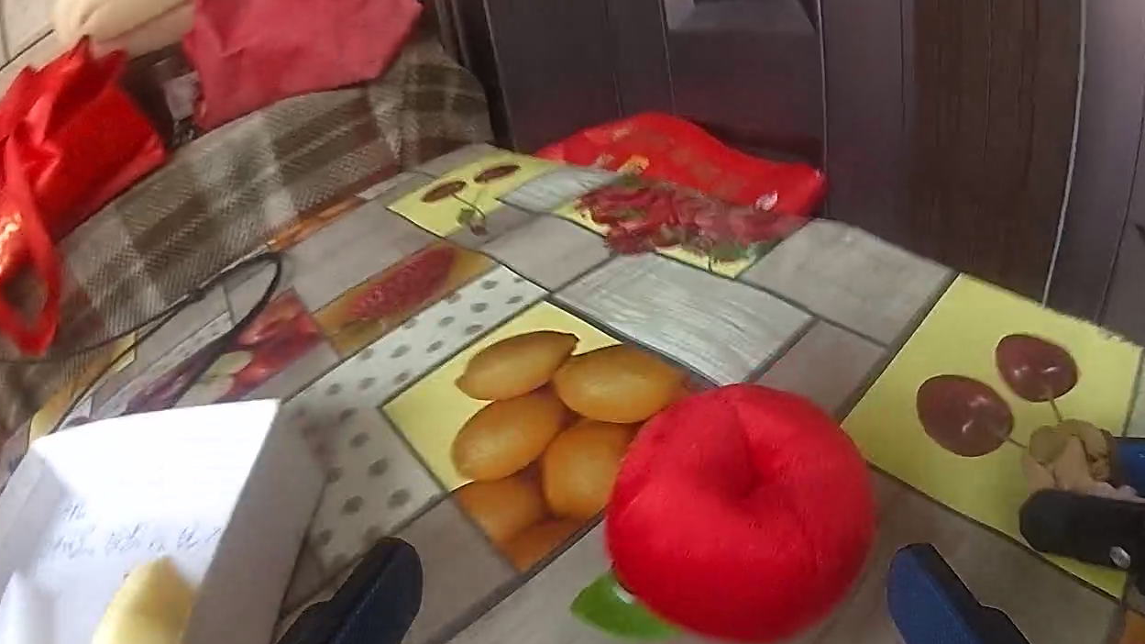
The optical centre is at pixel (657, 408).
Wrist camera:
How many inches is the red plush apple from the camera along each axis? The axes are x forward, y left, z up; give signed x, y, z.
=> (4.5, -0.7, -1.0)
